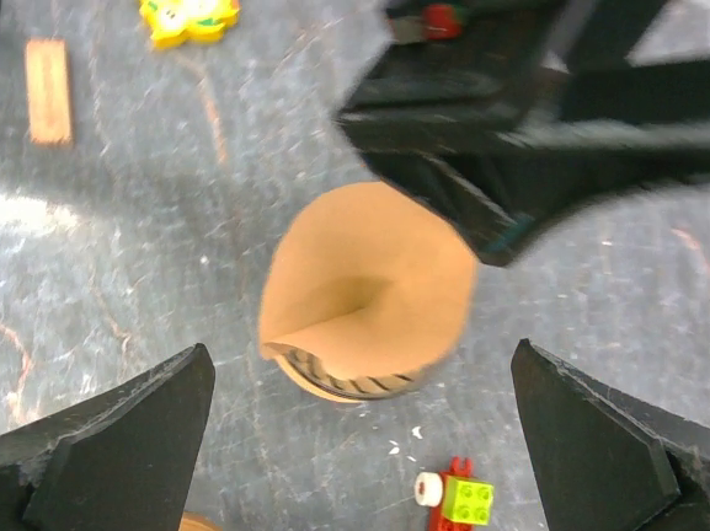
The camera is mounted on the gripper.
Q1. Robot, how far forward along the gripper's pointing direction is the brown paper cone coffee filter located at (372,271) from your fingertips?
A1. 13.6 cm.

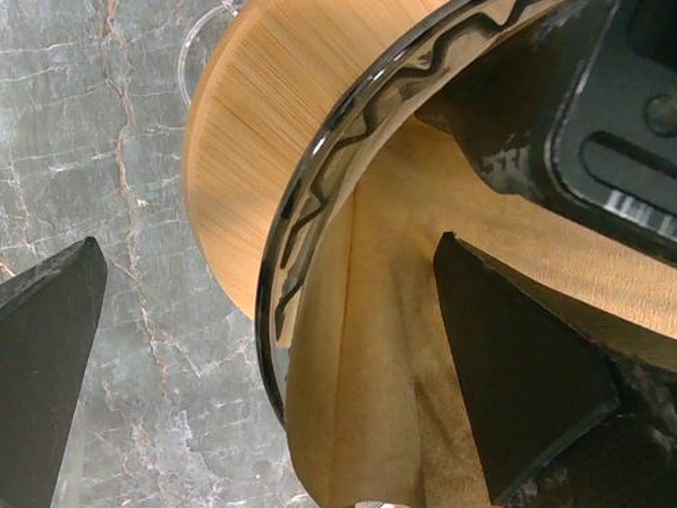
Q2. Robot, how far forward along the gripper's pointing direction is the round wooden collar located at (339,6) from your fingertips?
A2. 3.7 cm.

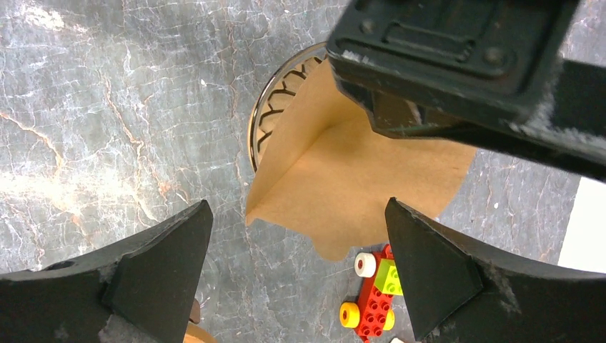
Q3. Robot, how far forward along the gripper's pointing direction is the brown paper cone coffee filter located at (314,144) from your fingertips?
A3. 5.3 cm.

